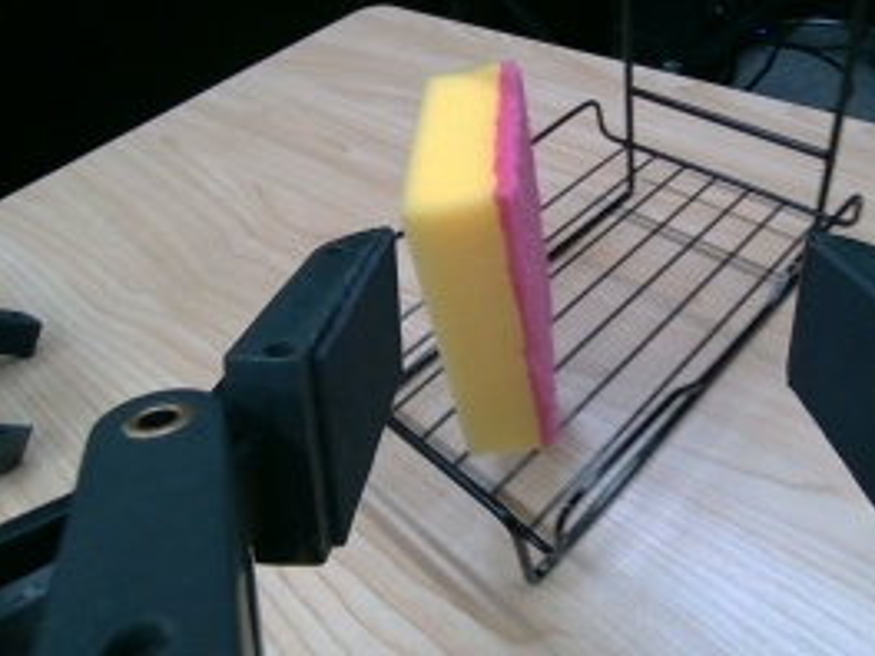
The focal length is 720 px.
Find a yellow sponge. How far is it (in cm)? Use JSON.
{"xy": [478, 260], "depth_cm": 18.2}
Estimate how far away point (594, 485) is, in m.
0.27
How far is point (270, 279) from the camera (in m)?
0.39
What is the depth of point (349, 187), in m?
0.44
